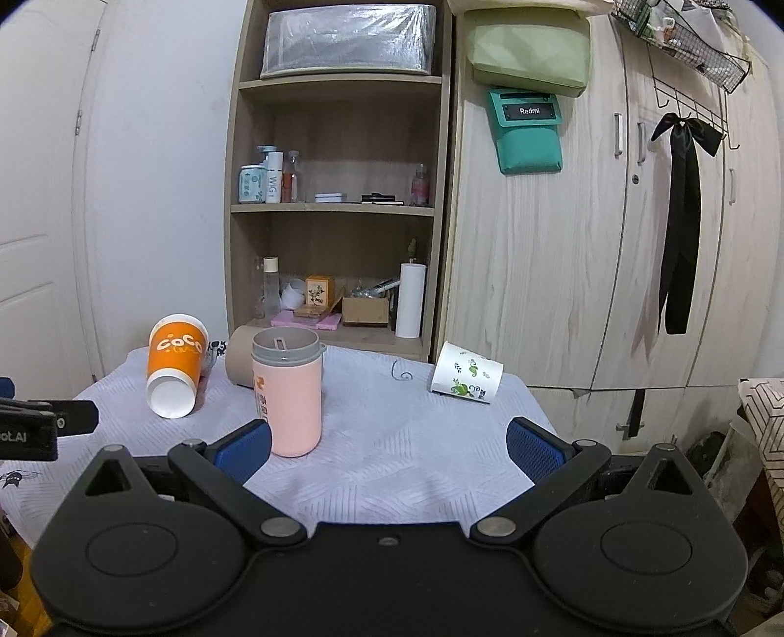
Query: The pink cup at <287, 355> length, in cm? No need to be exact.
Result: Looks like 12 cm.
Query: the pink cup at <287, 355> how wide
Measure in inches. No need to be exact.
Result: Something like 2 in.
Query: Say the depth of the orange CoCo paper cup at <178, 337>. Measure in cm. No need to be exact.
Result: Approximately 39 cm.
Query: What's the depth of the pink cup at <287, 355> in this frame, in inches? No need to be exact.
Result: That's 11 in.
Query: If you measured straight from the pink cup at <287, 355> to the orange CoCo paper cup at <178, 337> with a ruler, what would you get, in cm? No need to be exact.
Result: Estimated: 21 cm.
